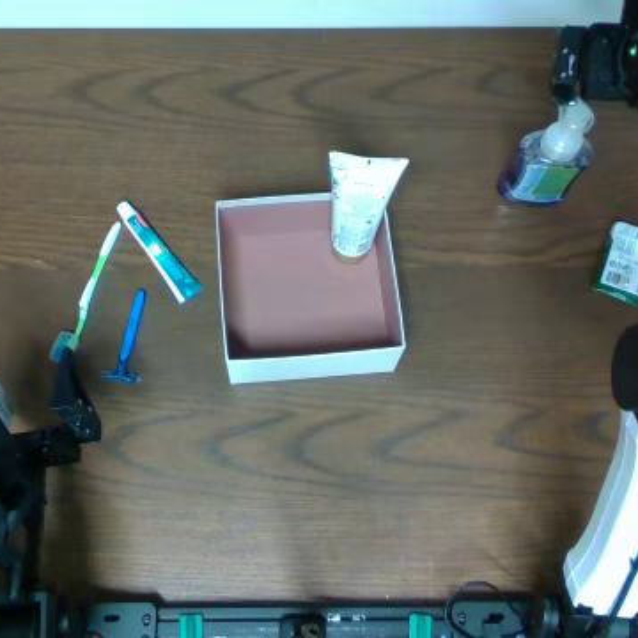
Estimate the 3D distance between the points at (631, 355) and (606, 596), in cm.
21.9
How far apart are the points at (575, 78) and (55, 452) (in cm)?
57.1
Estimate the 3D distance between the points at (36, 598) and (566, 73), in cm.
64.2
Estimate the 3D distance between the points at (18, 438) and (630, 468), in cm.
49.0
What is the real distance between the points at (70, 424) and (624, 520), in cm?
46.0
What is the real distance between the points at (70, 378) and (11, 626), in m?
0.210
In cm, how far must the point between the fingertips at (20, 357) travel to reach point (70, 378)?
7.2
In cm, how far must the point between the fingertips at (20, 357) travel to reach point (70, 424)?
9.8
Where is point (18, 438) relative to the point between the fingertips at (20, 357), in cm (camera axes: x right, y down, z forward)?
2.0, 6.6, -7.3
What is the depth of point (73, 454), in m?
0.724
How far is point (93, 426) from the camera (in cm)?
72.9
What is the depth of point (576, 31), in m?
0.723
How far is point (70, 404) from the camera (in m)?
0.694
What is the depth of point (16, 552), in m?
0.630
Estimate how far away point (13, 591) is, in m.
0.621
